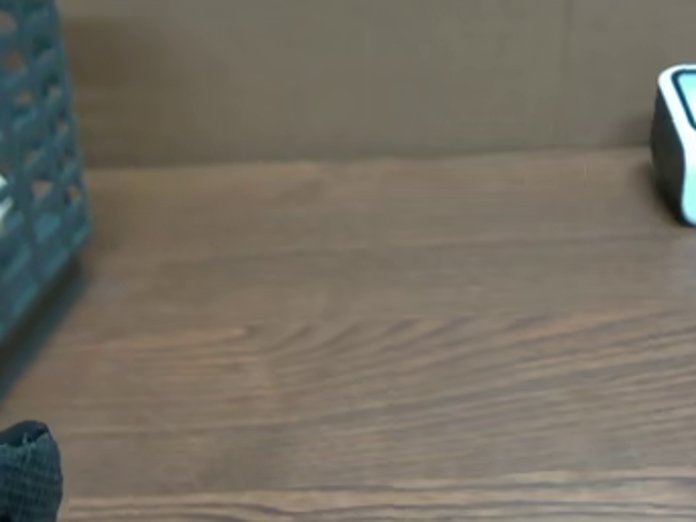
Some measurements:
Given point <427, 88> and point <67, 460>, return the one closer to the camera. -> point <67, 460>
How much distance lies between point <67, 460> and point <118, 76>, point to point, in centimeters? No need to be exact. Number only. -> 58
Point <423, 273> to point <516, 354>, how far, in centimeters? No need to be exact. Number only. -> 10
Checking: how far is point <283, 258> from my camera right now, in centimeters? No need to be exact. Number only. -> 48
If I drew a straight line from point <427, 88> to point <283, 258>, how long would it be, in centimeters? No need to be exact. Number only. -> 23
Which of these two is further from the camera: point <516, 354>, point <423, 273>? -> point <423, 273>
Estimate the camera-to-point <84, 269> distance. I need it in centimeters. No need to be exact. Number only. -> 49
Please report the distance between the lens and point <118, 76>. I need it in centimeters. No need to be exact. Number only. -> 61
